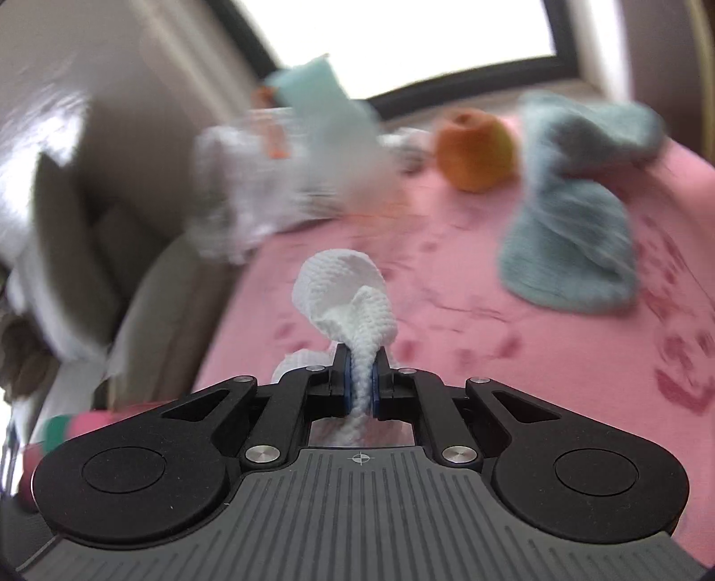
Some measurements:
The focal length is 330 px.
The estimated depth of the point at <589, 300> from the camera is 17 cm.
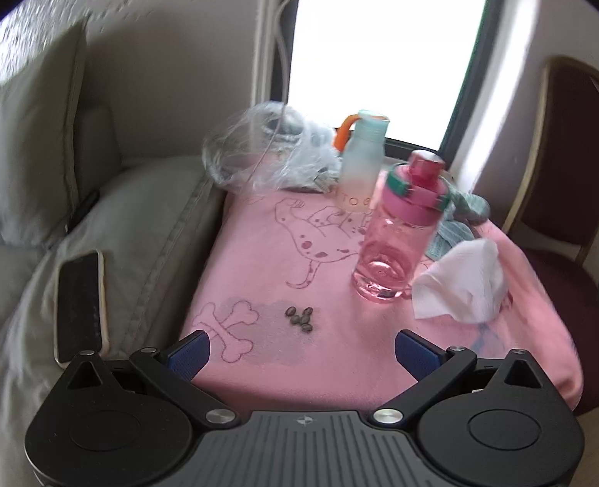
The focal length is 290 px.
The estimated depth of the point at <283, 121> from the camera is 44 cm.
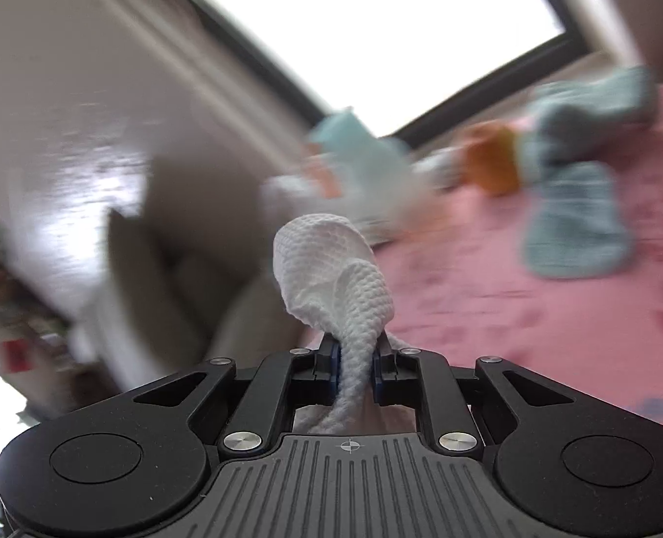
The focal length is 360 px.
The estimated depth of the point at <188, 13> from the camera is 48 cm.
